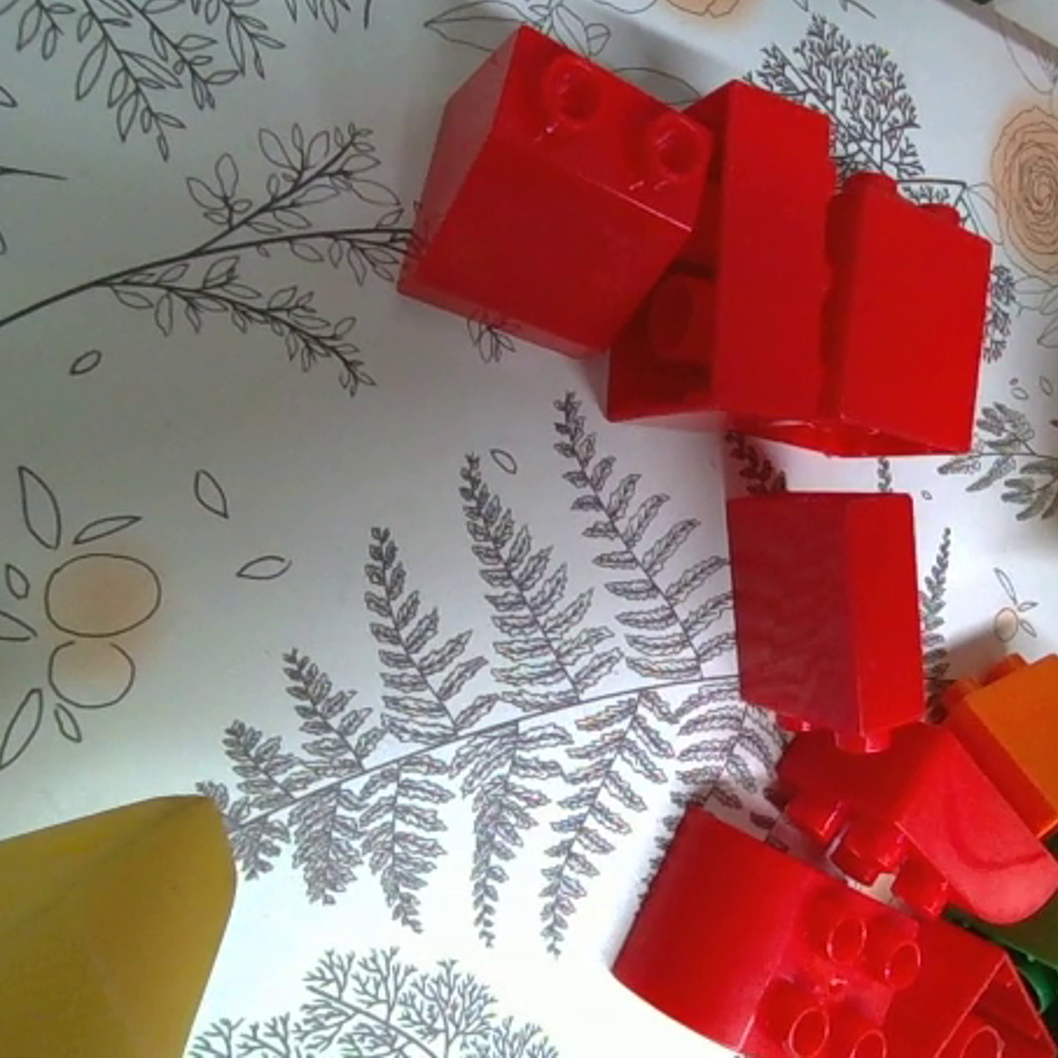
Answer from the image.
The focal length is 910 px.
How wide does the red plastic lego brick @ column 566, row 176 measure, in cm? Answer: 3.9 cm
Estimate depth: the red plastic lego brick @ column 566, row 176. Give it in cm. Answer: 11.9 cm
